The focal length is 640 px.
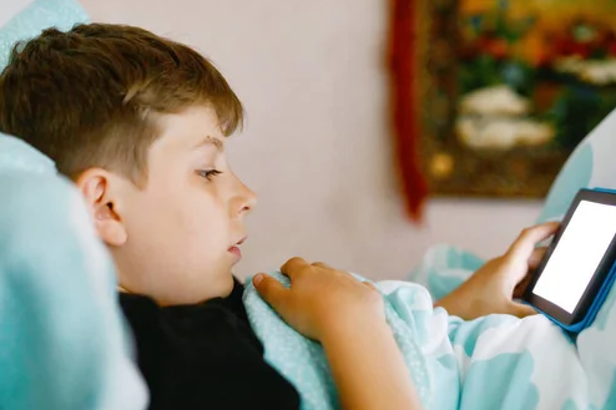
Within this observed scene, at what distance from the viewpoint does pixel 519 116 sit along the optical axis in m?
1.57

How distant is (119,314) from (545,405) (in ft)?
1.29

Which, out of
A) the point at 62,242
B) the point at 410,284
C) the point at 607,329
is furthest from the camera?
the point at 410,284

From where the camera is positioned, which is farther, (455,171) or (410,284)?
(455,171)

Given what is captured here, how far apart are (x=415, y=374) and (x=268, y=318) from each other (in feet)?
0.49

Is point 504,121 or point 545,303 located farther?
point 504,121

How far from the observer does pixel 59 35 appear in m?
0.71

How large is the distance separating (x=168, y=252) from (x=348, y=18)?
111 centimetres

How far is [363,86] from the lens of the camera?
1.61 meters

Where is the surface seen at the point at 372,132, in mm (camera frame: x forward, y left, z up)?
(1619, -162, 183)

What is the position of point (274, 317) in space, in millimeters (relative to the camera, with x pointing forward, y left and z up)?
(639, 33, -111)

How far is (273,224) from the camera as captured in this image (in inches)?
65.3

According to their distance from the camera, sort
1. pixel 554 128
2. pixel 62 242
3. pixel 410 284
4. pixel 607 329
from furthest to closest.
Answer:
pixel 554 128 > pixel 410 284 > pixel 607 329 > pixel 62 242

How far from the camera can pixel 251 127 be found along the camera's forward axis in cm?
162

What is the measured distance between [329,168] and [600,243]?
3.25 ft

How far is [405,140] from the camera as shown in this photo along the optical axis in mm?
1595

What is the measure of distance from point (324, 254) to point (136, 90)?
1.07 meters

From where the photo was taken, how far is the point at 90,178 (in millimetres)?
610

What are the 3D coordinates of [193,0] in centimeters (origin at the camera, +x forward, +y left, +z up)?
(157, 28, 51)

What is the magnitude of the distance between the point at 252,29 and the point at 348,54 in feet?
0.82

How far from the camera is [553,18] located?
1534mm

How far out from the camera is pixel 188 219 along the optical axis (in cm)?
65

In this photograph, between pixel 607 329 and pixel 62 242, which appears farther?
pixel 607 329
